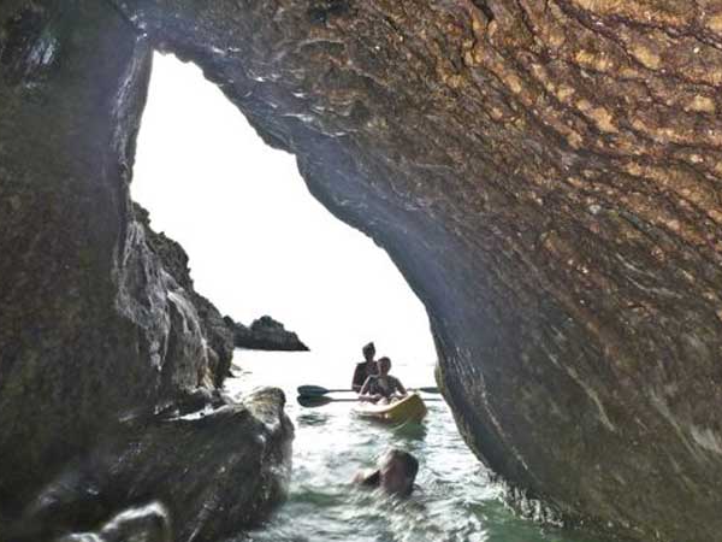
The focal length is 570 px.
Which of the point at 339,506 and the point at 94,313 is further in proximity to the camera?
the point at 339,506

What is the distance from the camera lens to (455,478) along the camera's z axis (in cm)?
846

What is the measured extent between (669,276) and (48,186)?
4.58 metres

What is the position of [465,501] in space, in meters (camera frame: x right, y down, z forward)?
(1.35, 2.97, 7.31)

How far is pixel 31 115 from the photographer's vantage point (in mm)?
4346

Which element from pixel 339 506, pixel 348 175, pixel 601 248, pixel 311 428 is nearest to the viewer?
pixel 601 248

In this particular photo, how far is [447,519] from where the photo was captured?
6.62m

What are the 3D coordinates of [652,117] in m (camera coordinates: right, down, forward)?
(1.54, -0.81, 2.92)

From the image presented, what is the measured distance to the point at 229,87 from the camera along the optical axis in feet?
18.2

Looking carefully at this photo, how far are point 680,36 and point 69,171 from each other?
14.2ft

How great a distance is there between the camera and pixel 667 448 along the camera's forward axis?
15.1 feet

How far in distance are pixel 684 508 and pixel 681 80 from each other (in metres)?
3.69

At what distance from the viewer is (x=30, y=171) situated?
14.5 ft

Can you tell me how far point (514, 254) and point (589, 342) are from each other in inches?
39.6

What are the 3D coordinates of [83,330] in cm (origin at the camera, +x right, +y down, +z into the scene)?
(-227, 49, 493)

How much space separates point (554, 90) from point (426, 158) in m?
1.51

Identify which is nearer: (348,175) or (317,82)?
(317,82)

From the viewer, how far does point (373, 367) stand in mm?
15631

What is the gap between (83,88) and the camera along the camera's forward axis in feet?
15.2

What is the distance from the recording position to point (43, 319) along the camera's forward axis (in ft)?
15.3

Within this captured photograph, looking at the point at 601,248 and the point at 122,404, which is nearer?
the point at 601,248

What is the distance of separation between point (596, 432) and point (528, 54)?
367 centimetres

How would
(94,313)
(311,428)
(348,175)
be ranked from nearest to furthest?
(94,313)
(348,175)
(311,428)
